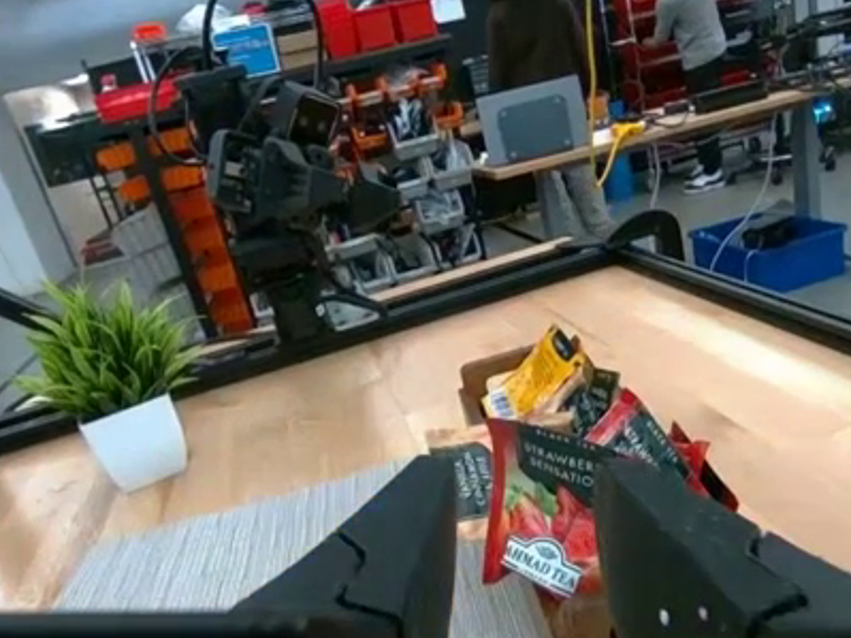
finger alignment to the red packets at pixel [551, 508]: 2.6 centimetres right; 9.8 centimetres down
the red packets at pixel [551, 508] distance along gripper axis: 14.0 centimetres
